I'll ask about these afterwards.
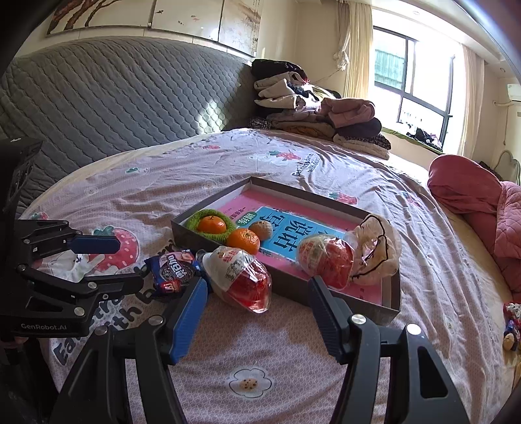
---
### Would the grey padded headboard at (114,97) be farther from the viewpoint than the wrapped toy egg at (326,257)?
yes

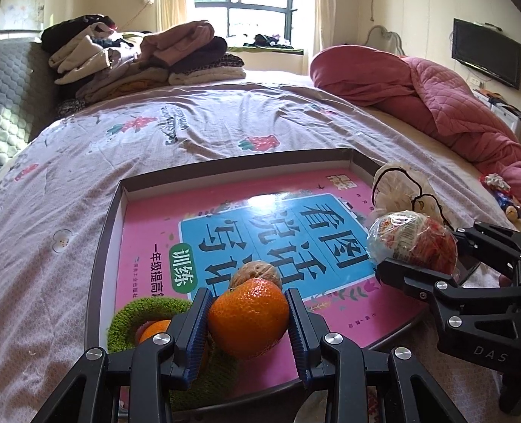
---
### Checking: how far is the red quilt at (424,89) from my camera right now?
0.571 metres

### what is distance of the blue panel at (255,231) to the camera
0.204 metres

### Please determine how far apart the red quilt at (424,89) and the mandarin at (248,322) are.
0.882 metres

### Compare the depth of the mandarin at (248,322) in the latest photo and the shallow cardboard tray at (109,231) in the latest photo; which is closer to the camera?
the mandarin

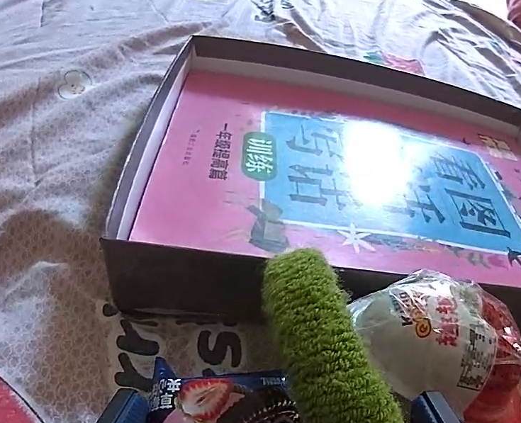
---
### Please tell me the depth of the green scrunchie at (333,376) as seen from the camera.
0.089 metres

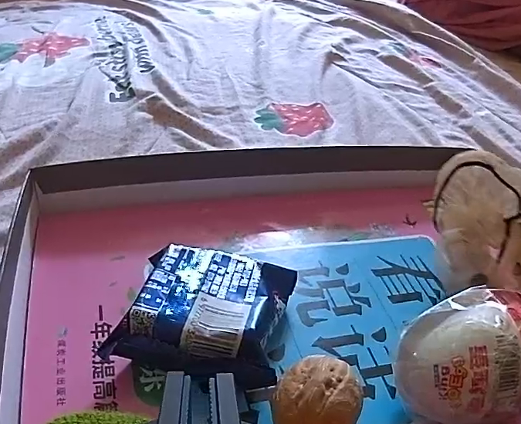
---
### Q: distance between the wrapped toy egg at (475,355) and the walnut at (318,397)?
0.058 metres

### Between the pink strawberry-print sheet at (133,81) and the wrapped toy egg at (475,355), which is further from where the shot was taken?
the pink strawberry-print sheet

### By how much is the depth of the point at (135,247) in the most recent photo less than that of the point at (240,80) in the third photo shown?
0.082 metres

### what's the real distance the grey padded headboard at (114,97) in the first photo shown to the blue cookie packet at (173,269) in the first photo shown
0.772 metres

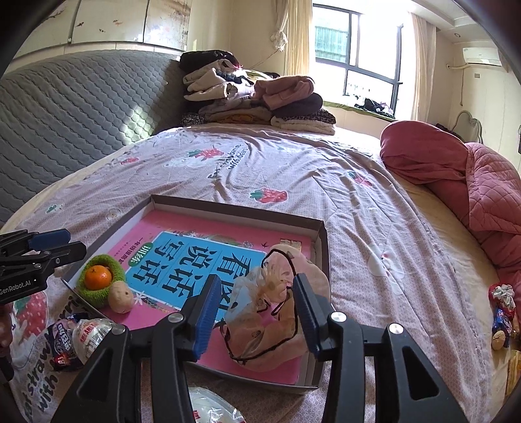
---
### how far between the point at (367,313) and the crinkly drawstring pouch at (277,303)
0.114 metres

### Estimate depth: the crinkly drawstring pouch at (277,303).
0.169 metres

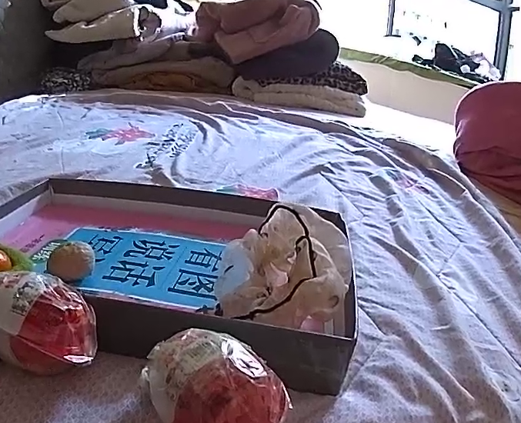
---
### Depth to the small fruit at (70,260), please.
0.312 metres

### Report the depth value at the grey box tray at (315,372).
0.251 metres

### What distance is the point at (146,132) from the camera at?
0.783 metres

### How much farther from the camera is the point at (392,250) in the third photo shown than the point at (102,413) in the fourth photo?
0.067 metres

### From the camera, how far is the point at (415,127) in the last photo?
1.341 metres

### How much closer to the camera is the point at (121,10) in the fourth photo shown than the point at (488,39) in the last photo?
2.653 metres

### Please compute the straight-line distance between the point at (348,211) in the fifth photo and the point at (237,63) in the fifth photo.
1.360 metres

